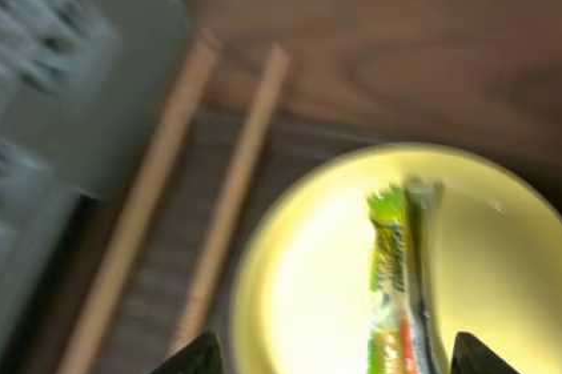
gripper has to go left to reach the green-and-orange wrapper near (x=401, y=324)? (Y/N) N
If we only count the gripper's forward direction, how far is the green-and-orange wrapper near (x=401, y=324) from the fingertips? The green-and-orange wrapper near (x=401, y=324): 12.0 cm.
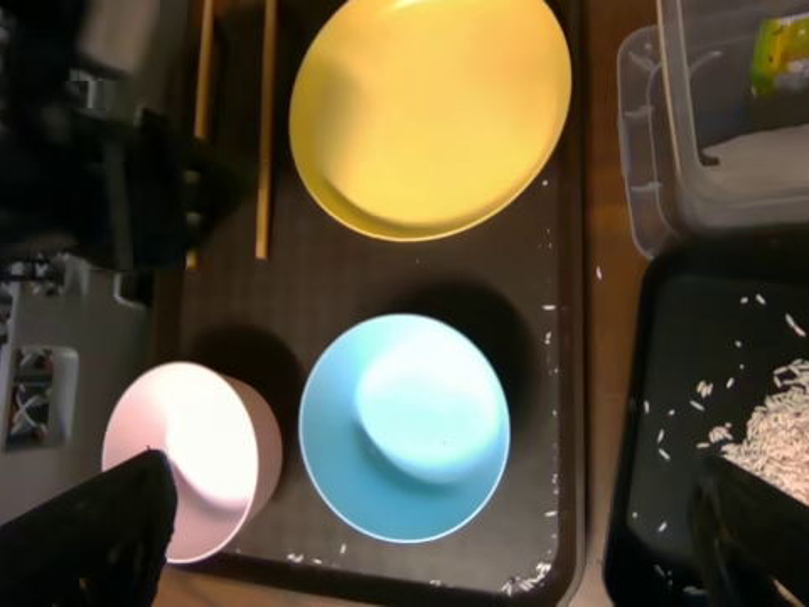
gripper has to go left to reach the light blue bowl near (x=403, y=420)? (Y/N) Y
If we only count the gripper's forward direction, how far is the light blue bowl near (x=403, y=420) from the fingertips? The light blue bowl near (x=403, y=420): 20.4 cm.
